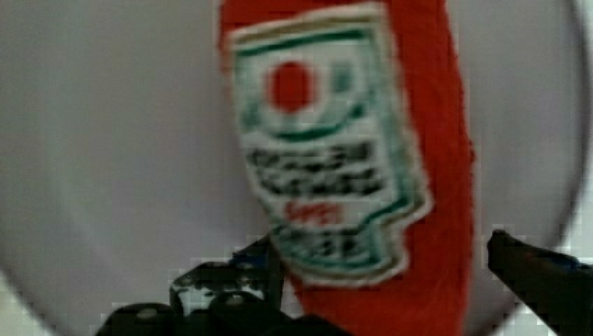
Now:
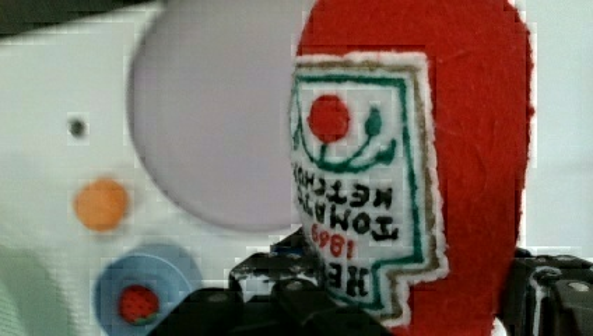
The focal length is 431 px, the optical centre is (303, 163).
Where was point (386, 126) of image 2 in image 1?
moved
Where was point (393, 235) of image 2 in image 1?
moved
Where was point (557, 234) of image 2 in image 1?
out of view
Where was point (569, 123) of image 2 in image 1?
out of view
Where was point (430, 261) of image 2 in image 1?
moved
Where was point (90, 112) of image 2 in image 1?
out of view
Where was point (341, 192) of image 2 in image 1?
moved
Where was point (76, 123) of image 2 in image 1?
out of view
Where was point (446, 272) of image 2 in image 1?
moved
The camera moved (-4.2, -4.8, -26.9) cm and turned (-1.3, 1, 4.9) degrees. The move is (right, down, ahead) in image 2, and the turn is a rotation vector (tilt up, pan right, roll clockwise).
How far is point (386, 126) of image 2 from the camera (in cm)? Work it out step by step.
In image 1: it moved, so can't triangulate
Depth by eye ≈ 9.6 cm
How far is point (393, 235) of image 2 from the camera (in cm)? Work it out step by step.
In image 1: it moved, so can't triangulate
Depth by eye ≈ 10.4 cm
